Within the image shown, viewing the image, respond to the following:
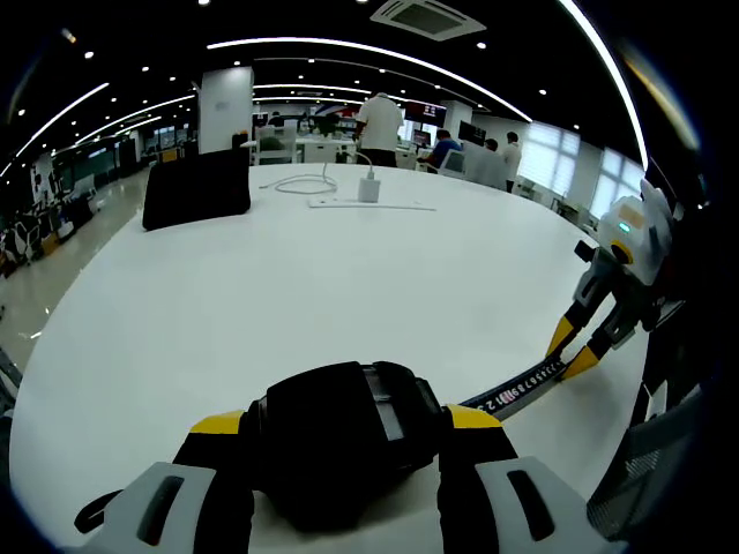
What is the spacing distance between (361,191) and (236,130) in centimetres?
511.9

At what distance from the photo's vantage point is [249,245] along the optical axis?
1.037ft

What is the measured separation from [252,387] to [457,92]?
6.50 meters

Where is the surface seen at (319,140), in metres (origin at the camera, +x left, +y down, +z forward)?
(0.536, -2.101, 2.919)

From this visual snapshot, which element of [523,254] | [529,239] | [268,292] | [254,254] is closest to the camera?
[268,292]

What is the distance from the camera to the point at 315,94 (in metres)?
4.57

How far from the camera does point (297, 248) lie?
31.9 centimetres

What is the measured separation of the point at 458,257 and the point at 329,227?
0.21m

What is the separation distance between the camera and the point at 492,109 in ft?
13.11

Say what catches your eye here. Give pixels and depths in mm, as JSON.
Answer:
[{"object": "black tape measure case", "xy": [348, 444], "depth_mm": 68}]

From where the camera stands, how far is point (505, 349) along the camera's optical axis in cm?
21.0

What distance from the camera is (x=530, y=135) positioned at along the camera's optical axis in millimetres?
3603

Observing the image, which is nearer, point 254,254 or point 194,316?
point 194,316

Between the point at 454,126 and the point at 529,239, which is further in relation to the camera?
the point at 454,126

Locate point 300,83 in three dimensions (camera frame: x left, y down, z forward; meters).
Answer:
(1.360, -4.957, 4.174)

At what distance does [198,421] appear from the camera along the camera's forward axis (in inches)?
4.87

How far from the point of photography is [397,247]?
13.97 inches

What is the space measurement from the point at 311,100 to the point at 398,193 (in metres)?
6.18
